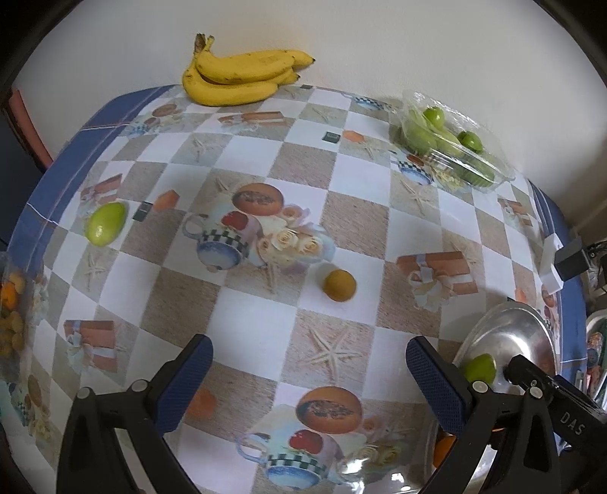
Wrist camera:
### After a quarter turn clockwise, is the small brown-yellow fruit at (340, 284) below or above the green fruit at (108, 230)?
below

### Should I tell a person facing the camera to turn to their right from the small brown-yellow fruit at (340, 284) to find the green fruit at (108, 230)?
yes

